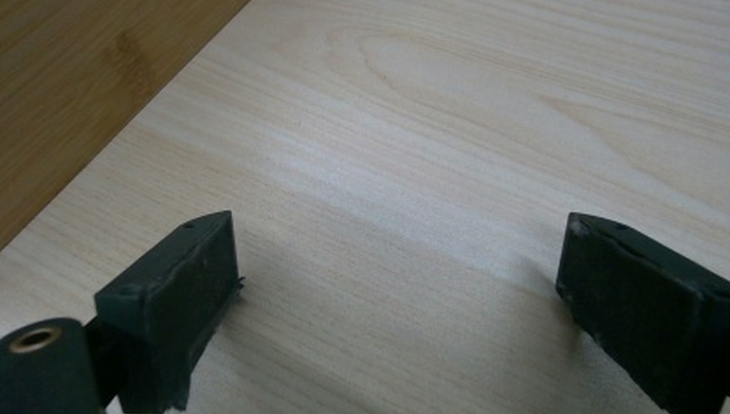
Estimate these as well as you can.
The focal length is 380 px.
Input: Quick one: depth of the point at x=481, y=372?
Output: 91 millimeters or so.
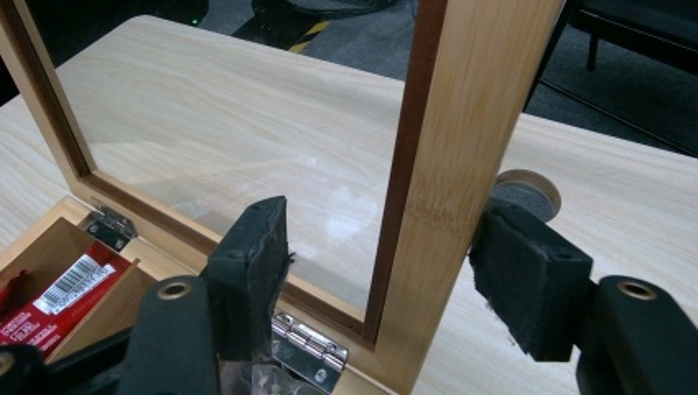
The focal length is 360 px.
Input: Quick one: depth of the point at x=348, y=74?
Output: 368 millimeters or so.
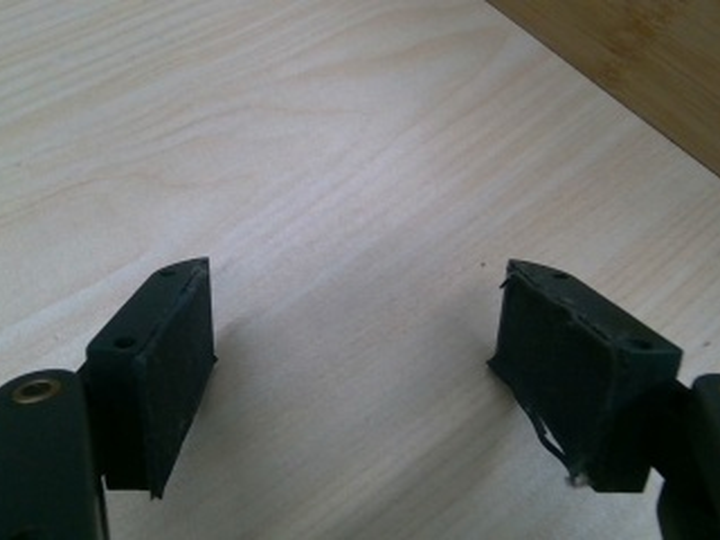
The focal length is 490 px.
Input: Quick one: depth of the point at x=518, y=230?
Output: 124 millimeters or so.
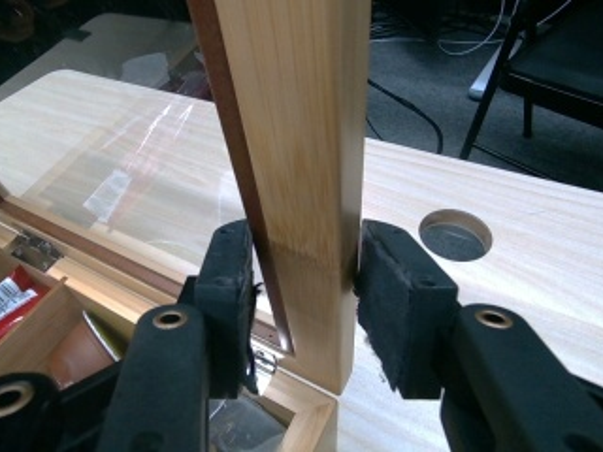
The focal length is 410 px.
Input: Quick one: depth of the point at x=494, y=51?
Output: 1746 millimeters or so.
